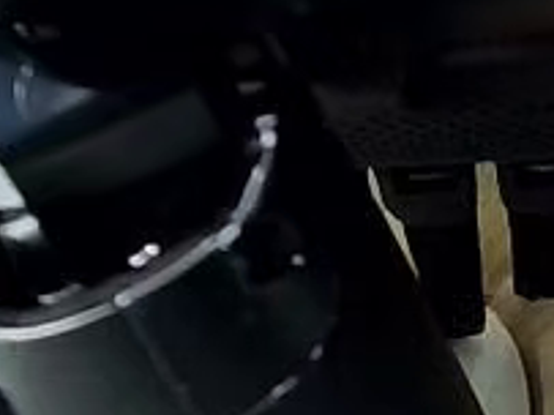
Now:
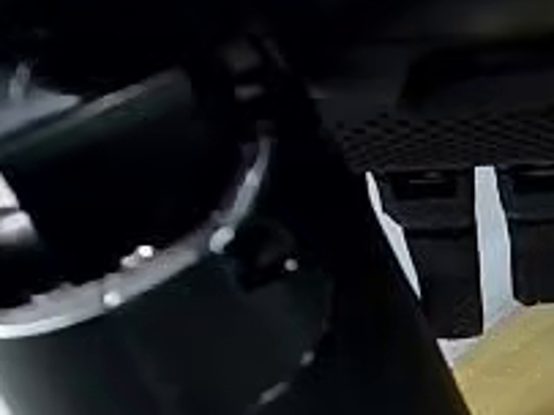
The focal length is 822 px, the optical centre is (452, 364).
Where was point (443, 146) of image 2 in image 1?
on the gripper
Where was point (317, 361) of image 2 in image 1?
on the gripper
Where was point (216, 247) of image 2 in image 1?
on the gripper
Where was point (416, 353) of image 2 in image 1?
on the gripper
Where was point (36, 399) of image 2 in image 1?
on the gripper
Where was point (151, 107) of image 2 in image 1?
on the gripper
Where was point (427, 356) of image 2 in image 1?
on the gripper
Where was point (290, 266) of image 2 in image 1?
on the gripper
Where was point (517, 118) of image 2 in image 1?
on the gripper
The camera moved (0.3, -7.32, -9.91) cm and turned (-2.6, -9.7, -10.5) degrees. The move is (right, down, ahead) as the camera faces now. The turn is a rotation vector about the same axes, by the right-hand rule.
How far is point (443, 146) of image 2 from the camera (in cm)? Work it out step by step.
Same point in image 1: it moves with the camera, so can't triangulate
Depth ≈ 7.4 cm
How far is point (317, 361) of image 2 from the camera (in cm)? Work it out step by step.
Same point in image 1: it moves with the camera, so can't triangulate
Depth ≈ 5.5 cm
